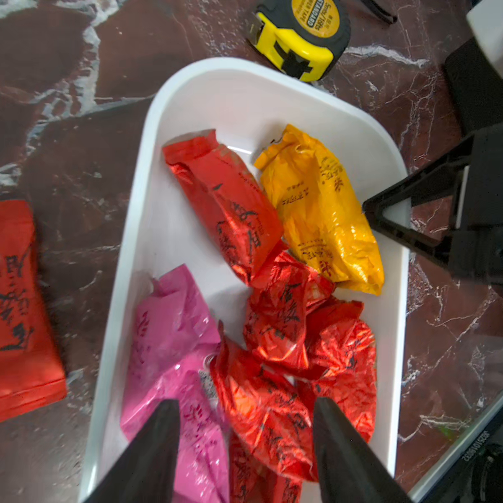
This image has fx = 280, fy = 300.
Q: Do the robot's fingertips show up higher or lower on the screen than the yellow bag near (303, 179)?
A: Lower.
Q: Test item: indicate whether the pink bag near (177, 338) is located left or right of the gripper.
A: Left.
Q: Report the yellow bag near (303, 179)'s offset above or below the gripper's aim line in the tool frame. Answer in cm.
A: 4.4 centimeters up.
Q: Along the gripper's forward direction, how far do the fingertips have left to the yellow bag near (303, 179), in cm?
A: Roughly 12.1 centimeters.
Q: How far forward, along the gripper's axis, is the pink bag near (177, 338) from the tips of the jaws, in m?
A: Roughly 0.045 meters.
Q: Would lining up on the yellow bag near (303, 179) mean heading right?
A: Yes.
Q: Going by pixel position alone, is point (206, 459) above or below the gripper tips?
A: Below.
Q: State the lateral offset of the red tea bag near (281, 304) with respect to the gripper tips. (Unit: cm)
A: 2.2 centimeters right.
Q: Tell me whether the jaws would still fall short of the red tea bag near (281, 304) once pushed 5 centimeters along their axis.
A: Yes.
